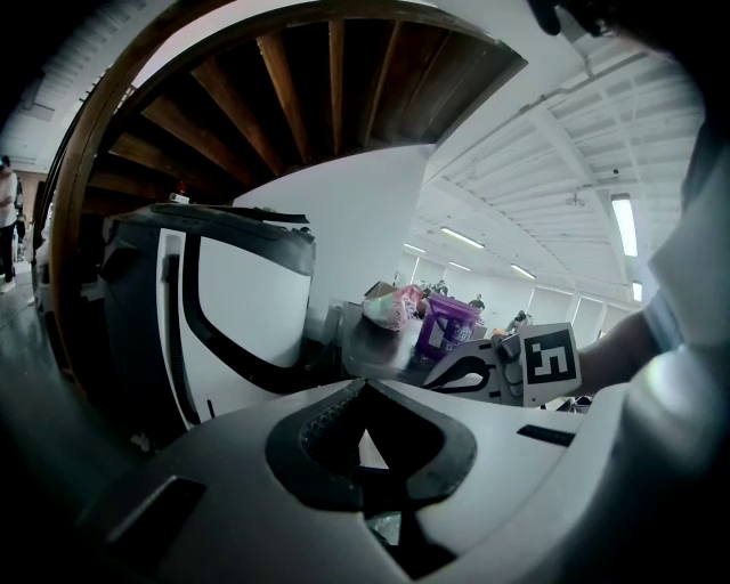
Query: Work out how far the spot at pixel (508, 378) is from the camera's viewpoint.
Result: The spot at pixel (508, 378) has a depth from the camera of 156 mm.
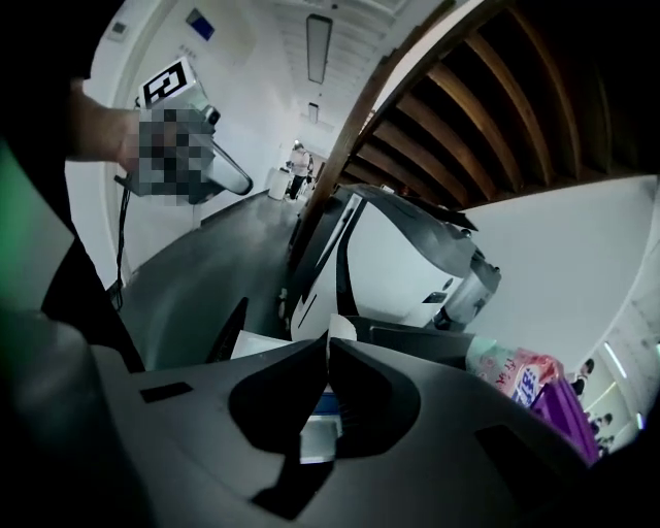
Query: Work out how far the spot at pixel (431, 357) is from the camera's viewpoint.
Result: The spot at pixel (431, 357) has a depth from the camera of 243 mm.
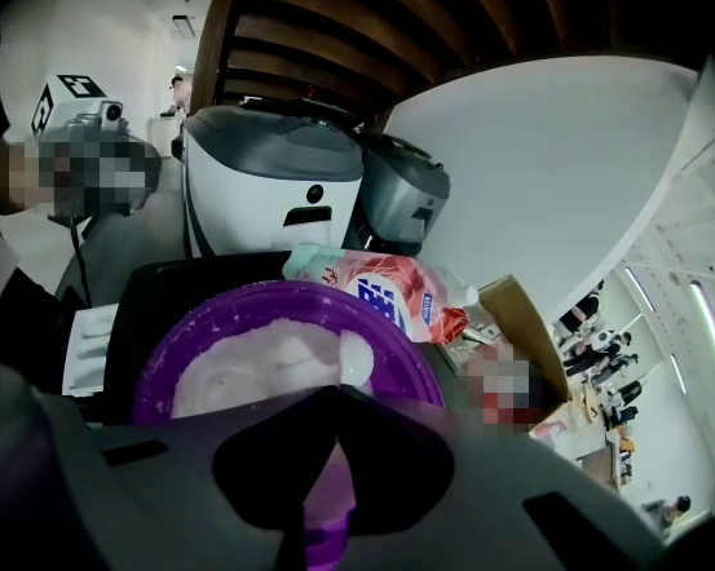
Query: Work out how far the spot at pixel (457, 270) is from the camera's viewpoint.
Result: The spot at pixel (457, 270) has a depth from the camera of 1144 mm.
